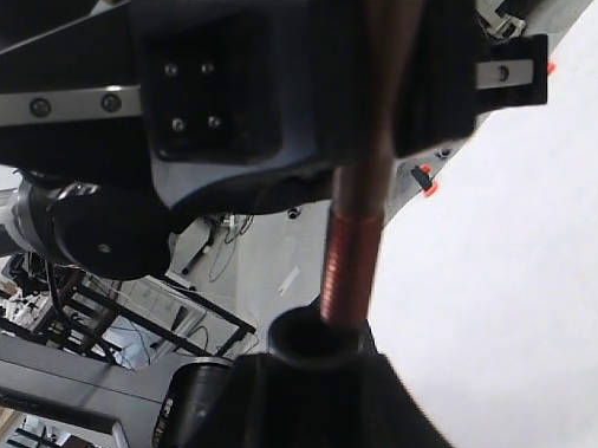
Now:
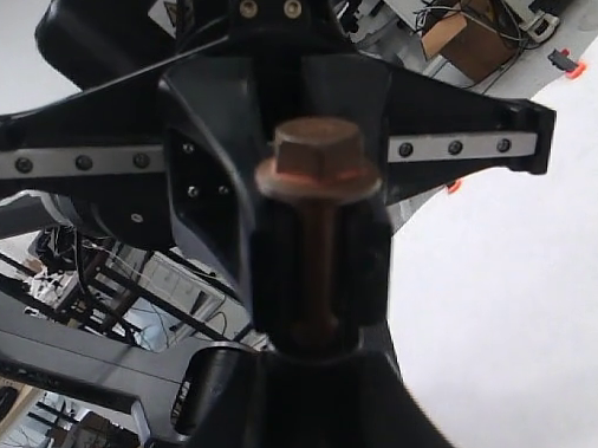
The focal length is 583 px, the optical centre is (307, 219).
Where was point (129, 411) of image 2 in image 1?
[110, 432]
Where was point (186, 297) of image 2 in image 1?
[166, 313]
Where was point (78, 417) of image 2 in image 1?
[60, 442]
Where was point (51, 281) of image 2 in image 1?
[26, 303]
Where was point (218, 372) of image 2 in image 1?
[200, 390]
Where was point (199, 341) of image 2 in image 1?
[181, 357]
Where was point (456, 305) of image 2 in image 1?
[441, 307]
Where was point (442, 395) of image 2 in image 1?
[431, 399]
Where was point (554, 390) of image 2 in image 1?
[543, 388]
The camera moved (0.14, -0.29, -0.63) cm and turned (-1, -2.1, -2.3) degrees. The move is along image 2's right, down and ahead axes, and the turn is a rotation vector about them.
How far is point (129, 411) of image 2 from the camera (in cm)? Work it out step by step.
In image 1: (110, 432)
Lens distortion: small
Corrected for the turn = (110, 432) rotated by (1, 2.1, 2.3) degrees = (127, 411)
Shift in x = 127 - 129 = -2 px, too small to triangulate
Estimated depth ≈ 46.6 cm
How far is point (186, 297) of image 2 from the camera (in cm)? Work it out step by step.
In image 1: (166, 313)
Lens distortion: small
Corrected for the turn = (166, 313) rotated by (1, 2.1, 2.3) degrees = (185, 297)
Shift in x = 185 - 186 = -1 px, too small to triangulate
Estimated depth ≈ 326.5 cm
